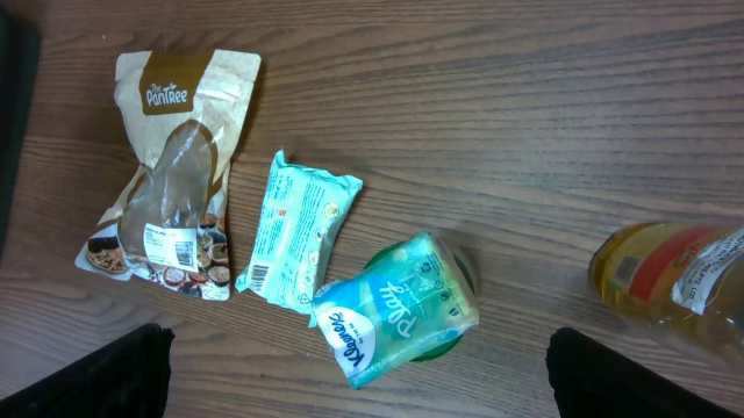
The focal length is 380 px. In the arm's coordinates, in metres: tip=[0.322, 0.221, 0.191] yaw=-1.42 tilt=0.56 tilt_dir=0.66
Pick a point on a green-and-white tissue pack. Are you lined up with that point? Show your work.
Green-and-white tissue pack: pixel (401, 307)
Where the gripper would land: (423, 290)
Gap right in the image ≈ -0.010 m
Gap up in the image ≈ -0.009 m
Image right, in the arm's axes = (cos(yaw), sin(yaw)) = (cos(-1.42), sin(-1.42)) = (0.150, -0.989)
Image up, in the arm's axes = (-sin(yaw), cos(yaw)) = (0.989, 0.150)
Move = gap right × image right + gap up × image up = -0.010 × (0.150, -0.989) + (-0.009) × (0.989, 0.150) = (-0.010, 0.009) m
Target = tip + move = (0.322, 0.221) + (-0.010, 0.009) = (0.312, 0.230) m
Length of the move = √((-0.010)² + 0.009²) = 0.013 m
Lined up (within 0.02 m)? 0.013 < 0.02, so yes
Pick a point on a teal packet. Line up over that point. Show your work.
Teal packet: pixel (297, 226)
Where the gripper would land: (423, 290)
Gap right in the image ≈ -0.114 m
Gap up in the image ≈ 0.029 m
Image right, in the arm's axes = (cos(yaw), sin(yaw)) = (cos(-1.42), sin(-1.42)) = (0.150, -0.989)
Image up, in the arm's axes = (-sin(yaw), cos(yaw)) = (0.989, 0.150)
Move = gap right × image right + gap up × image up = -0.114 × (0.150, -0.989) + 0.029 × (0.989, 0.150) = (0.012, 0.117) m
Target = tip + move = (0.322, 0.221) + (0.012, 0.117) = (0.334, 0.338) m
Length of the move = √(0.012² + 0.117²) = 0.118 m
Lined up to begin with (within 0.02 m)? 0.118 ≥ 0.02, so no
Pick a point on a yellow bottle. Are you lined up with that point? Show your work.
Yellow bottle: pixel (680, 279)
Where the gripper would land: (423, 290)
Gap right in the image ≈ 0.099 m
Gap up in the image ≈ 0.011 m
Image right, in the arm's axes = (cos(yaw), sin(yaw)) = (cos(-1.42), sin(-1.42)) = (0.150, -0.989)
Image up, in the arm's axes = (-sin(yaw), cos(yaw)) = (0.989, 0.150)
Move = gap right × image right + gap up × image up = 0.099 × (0.150, -0.989) + 0.011 × (0.989, 0.150) = (0.026, -0.096) m
Target = tip + move = (0.322, 0.221) + (0.026, -0.096) = (0.348, 0.125) m
Length of the move = √(0.026² + (-0.096)²) = 0.099 m
Lined up (within 0.02 m)? 0.099 ≥ 0.02, so no
